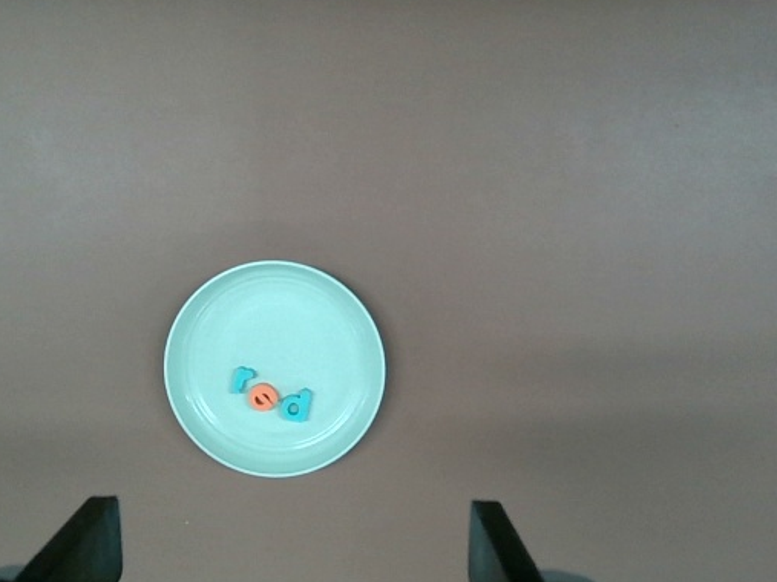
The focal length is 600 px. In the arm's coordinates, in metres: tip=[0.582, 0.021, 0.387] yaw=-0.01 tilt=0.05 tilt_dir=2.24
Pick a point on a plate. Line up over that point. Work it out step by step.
Plate: at (279, 319)
Going straight down, the gripper lands at: (336, 329)
Offset right in the picture ≈ -0.052 m
Offset up in the picture ≈ 0.010 m
Picture right, in the arm's axes = (cos(yaw), sin(yaw)) = (cos(-0.01), sin(-0.01)) = (1.000, -0.010)
Picture up, in the arm's axes = (-sin(yaw), cos(yaw)) = (0.010, 1.000)
Move = offset right · picture right + offset up · picture up = -0.052 · (1.000, -0.010) + 0.010 · (0.010, 1.000) = (-0.052, 0.011) m
New position = tip + move = (0.582, 0.021) + (-0.052, 0.011) = (0.530, 0.032) m
Distance to move = √((-0.052)² + 0.011²) = 0.053 m
Already lined up (within 0.02 m)? 0.053 ≥ 0.02, so no
